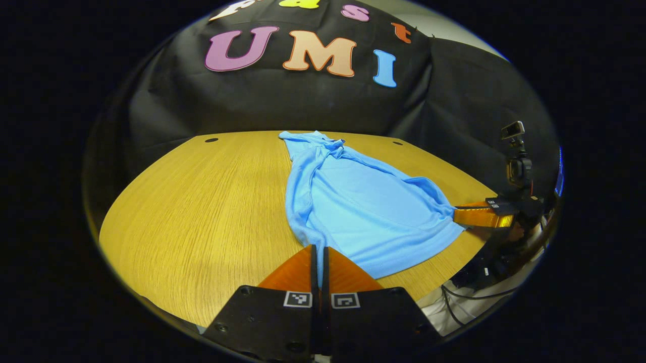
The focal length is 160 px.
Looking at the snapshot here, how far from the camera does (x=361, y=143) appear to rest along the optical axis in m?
0.599

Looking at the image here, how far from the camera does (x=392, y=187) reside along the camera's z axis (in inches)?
11.77

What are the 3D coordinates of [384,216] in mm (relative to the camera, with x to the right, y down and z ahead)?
(91, 52, 222)

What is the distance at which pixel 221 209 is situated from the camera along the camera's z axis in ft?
0.627

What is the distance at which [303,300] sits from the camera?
6.3cm

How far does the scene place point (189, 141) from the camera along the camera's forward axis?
0.487 metres

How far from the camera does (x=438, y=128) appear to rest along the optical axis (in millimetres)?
700

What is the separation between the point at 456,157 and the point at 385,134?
470 millimetres

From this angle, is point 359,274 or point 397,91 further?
point 397,91

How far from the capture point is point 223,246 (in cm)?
14.0

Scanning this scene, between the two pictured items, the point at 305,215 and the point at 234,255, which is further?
the point at 305,215

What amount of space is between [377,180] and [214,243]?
305mm

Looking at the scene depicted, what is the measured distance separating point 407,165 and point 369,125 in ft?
1.448

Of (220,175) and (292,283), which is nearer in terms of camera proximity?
(292,283)

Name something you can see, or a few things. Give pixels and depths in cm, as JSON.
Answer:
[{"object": "wooden table", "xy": [202, 212], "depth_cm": 17.7}, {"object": "light blue shirt", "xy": [353, 201], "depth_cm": 23.8}]

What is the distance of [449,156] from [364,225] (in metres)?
0.895

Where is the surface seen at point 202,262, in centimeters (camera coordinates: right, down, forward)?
(-12.5, 9.2, 11.3)

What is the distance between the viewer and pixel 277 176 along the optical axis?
0.295 m
